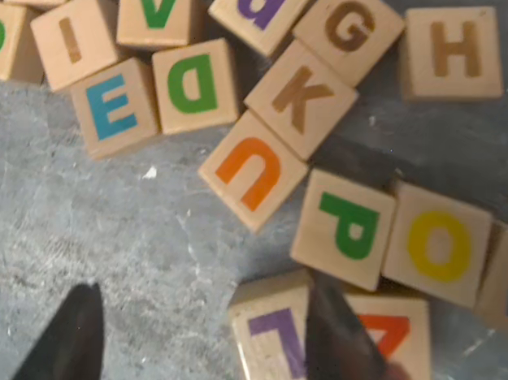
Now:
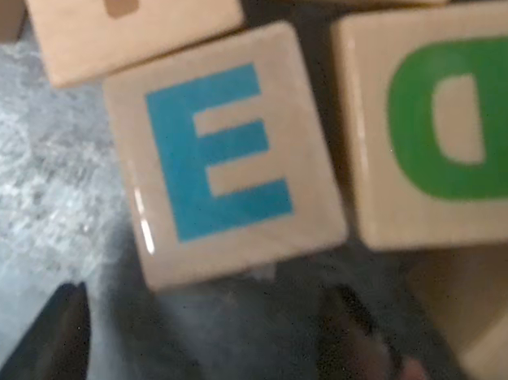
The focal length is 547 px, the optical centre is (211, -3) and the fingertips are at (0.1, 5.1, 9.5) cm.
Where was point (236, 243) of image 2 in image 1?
[119, 138]
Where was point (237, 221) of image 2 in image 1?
[119, 130]
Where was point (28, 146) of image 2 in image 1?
[48, 131]
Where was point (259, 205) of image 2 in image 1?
[126, 124]
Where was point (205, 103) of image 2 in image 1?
[106, 90]
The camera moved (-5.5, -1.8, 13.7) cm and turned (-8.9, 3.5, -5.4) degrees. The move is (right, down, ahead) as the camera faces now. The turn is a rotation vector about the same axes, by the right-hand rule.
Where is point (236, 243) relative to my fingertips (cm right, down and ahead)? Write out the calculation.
Match in image 1: (119, 138)
Lens distortion: small
With the camera's turn undone = (119, 138) rotated by (8.9, -3.5, 5.4) degrees = (78, 41)
Disparity in y = 41 − 243 = -202 px
Pixels from centre = 41 − (-3) = 44 px
Depth = (focal length × move down − pixels from centre × move ahead) ÷ disparity = (547 × (-1.8) − 44 × 13.7) ÷ (-202) = (-984.6 − 602.8) ÷ (-202) = -1587.4 ÷ (-202) = 7.9 cm
Right of the camera ≈ 0.4 cm
Down from the camera ≈ 3.3 cm
Offset = (right, down, depth) − fingertips = (0.4, 3.3, 7.9) − (0.1, 5.1, 9.5) = (0.3, -1.8, -1.6) cm
Would closing now pinch that exact spot? no
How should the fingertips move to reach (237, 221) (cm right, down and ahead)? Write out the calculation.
Match in image 1: (119, 130)
Lens distortion: small
With the camera's turn undone = (119, 130) rotated by (8.9, -3.5, 5.4) degrees = (79, 33)
Disparity in y = 33 − 221 = -188 px
Pixels from centre = 33 − (-3) = 36 px
Depth = (focal length × move down − pixels from centre × move ahead) ÷ disparity = (547 × (-1.8) − 36 × 13.7) ÷ (-188) = (-984.6 − 493.2) ÷ (-188) = -1477.8 ÷ (-188) = 7.9 cm
Right of the camera ≈ 0.4 cm
Down from the camera ≈ 3.0 cm
Offset = (right, down, depth) − fingertips = (0.4, 3.0, 7.9) − (0.1, 5.1, 9.5) = (0.3, -2.1, -1.6) cm
Would closing now pinch that exact spot? no
